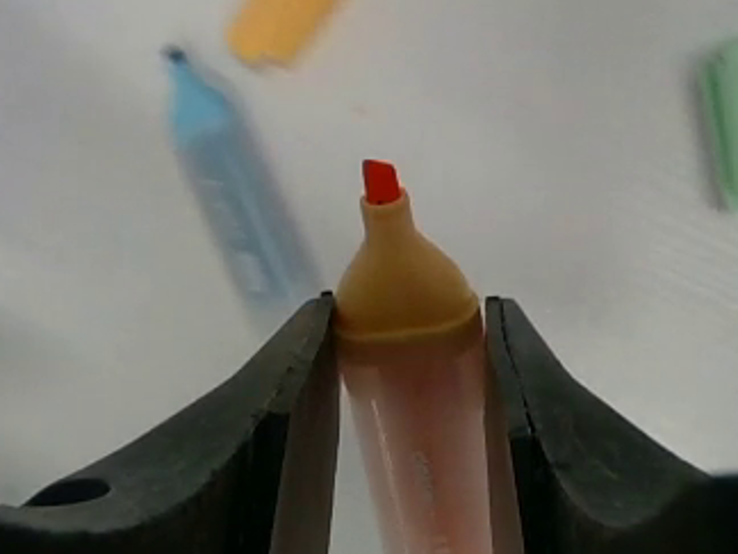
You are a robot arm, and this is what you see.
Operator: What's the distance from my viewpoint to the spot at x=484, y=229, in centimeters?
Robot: 26.3 centimeters.
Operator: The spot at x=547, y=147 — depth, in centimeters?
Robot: 25.2 centimeters.
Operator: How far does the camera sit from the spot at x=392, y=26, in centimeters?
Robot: 26.3 centimeters.
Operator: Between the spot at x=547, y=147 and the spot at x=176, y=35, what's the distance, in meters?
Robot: 0.125 meters.
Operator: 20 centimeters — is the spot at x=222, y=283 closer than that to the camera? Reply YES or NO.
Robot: NO.
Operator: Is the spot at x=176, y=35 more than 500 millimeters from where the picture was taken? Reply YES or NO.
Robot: NO.
